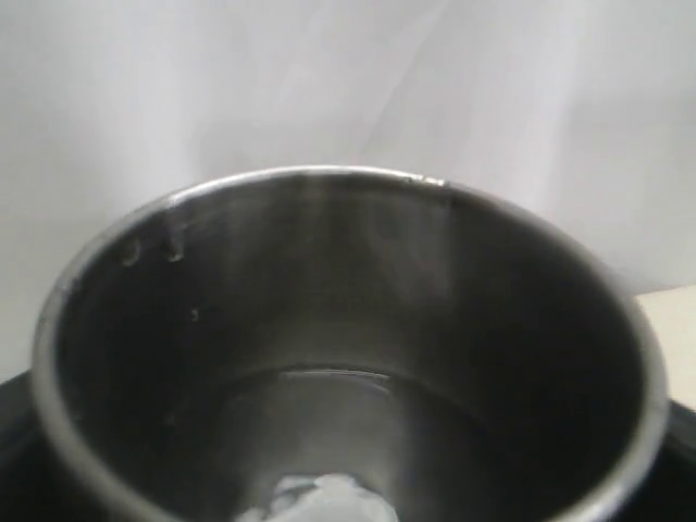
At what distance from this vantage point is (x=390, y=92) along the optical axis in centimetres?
22.2

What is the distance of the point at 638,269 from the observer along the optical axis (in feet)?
1.114

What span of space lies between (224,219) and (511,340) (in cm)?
6.7

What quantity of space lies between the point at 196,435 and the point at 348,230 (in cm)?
5.6

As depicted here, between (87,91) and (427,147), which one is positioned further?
(427,147)

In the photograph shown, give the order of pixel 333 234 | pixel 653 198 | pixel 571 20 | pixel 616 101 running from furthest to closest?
1. pixel 653 198
2. pixel 616 101
3. pixel 571 20
4. pixel 333 234

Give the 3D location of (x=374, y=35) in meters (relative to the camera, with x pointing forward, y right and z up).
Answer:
(0.207, 0.011, 0.077)

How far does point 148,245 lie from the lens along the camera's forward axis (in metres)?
0.103

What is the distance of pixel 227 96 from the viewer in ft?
0.663

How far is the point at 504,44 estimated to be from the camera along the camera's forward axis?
0.227 m

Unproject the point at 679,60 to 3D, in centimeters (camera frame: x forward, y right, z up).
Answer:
(26.3, 16.2, 8.6)

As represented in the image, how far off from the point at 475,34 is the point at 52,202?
177 mm

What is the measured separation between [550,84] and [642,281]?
170mm

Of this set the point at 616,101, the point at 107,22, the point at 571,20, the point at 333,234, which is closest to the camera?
the point at 333,234

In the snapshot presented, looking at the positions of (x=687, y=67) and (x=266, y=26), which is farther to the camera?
(x=687, y=67)

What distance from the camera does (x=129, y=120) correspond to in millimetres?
195

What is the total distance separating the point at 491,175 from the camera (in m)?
0.263

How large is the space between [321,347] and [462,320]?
41 mm

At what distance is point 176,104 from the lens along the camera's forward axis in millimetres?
198

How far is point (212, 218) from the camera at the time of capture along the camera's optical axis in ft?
0.372

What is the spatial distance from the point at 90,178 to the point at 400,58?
128mm

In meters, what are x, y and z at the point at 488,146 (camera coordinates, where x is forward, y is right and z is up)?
(0.253, 0.067, 0.043)
